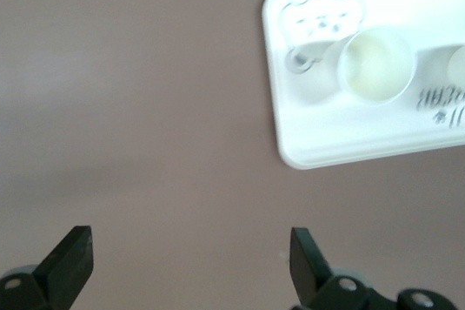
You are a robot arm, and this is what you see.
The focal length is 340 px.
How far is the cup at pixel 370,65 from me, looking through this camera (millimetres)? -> 408 mm
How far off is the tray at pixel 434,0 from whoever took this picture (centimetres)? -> 39.7 cm
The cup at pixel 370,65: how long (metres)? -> 0.140 m
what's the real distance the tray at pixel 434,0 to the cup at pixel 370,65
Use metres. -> 0.104 m
